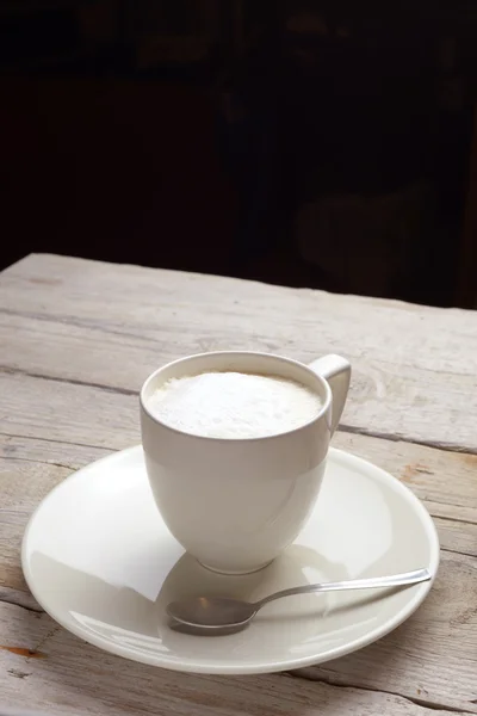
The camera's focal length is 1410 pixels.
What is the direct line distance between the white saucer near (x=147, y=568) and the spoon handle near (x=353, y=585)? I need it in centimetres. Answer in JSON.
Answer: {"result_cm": 8.4}
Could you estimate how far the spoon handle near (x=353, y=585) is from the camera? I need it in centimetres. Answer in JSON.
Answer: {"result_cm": 53.2}
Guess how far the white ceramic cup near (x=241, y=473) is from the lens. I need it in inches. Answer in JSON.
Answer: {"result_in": 20.7}
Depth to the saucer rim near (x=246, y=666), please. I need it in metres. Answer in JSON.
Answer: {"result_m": 0.494}
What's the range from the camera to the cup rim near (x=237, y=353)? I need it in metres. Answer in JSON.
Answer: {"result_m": 0.593}
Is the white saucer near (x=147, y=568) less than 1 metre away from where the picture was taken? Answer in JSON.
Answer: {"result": true}
